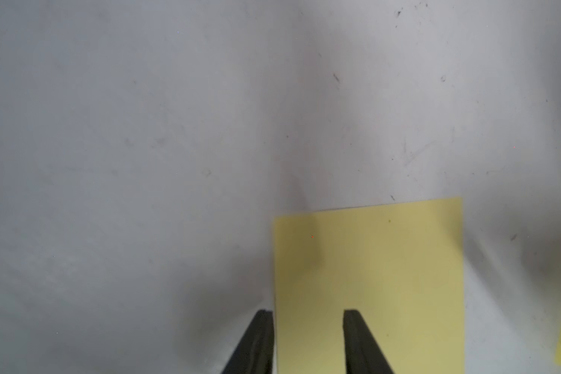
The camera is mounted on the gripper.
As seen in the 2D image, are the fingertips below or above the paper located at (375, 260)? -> below
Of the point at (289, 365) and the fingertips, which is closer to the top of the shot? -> the fingertips
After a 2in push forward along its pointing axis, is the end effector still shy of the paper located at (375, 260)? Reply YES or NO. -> NO
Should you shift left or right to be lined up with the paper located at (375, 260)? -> right
